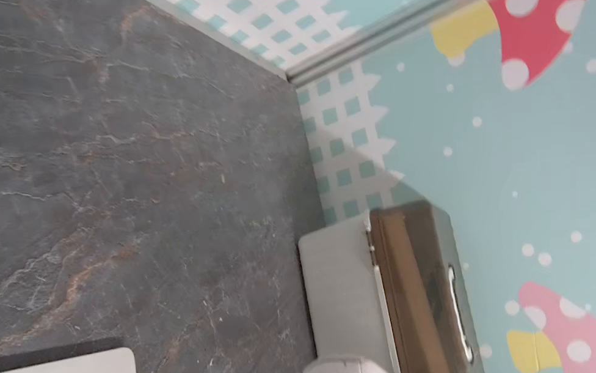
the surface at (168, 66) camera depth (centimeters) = 52.0
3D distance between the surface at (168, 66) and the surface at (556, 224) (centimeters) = 60.4
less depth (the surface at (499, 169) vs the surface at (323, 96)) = surface at (499, 169)
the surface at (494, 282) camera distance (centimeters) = 67.2
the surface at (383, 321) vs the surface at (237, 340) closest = surface at (237, 340)
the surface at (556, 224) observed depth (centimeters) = 63.6
